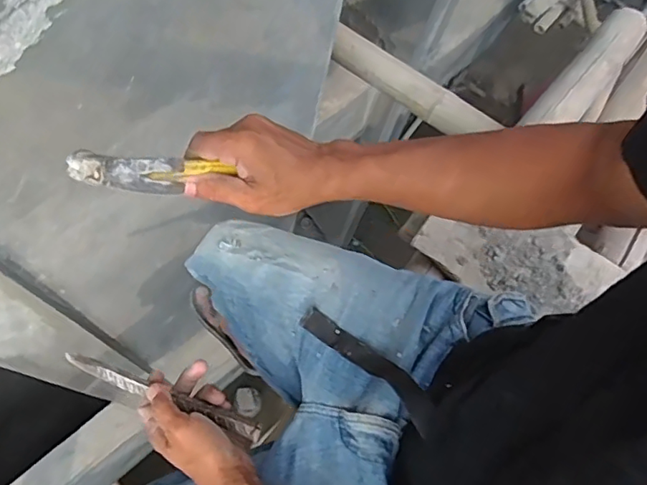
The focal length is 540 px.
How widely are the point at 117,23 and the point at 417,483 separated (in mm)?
478

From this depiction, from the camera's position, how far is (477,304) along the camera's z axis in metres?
0.597

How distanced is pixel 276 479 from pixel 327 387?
10.2cm

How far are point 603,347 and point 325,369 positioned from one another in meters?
0.288

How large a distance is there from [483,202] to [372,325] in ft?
0.634

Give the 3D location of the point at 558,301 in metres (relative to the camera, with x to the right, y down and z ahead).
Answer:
(0.315, 0.080, 0.756)

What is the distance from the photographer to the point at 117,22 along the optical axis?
18.28 inches

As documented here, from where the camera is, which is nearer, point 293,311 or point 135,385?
point 135,385

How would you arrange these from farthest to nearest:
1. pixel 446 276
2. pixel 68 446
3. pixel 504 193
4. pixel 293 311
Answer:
1. pixel 68 446
2. pixel 446 276
3. pixel 293 311
4. pixel 504 193

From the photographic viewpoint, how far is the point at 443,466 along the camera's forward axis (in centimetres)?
44.6

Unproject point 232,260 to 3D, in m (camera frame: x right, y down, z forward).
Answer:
(-0.116, 0.023, 0.676)

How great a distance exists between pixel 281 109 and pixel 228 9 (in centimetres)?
29.6

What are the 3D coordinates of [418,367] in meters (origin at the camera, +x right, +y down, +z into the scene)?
(0.094, 0.126, 0.553)

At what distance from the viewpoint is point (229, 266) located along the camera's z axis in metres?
0.683

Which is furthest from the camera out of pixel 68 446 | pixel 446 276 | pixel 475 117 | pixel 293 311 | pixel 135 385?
pixel 68 446

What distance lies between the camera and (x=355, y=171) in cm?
43.7

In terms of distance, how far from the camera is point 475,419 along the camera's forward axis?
1.415ft

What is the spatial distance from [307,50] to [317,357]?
409 millimetres

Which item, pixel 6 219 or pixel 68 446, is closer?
pixel 6 219

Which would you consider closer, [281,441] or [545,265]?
[281,441]

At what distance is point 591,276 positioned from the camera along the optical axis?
77.8cm

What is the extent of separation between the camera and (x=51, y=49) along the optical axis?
427mm

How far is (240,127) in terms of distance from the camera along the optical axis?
42.6cm
